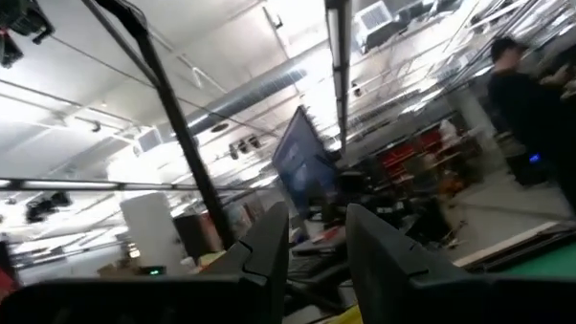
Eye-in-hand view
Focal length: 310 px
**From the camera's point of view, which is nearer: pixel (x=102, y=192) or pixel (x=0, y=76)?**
Pixel (x=0, y=76)

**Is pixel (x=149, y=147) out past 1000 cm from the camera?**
No

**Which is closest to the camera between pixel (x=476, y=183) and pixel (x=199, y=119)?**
Pixel (x=199, y=119)

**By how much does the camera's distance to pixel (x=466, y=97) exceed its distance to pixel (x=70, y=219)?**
Around 79 cm

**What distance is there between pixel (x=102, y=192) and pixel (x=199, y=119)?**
Around 191 cm

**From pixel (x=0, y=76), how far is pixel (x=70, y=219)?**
Around 273 cm

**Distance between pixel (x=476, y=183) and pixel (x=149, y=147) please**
Around 527 cm

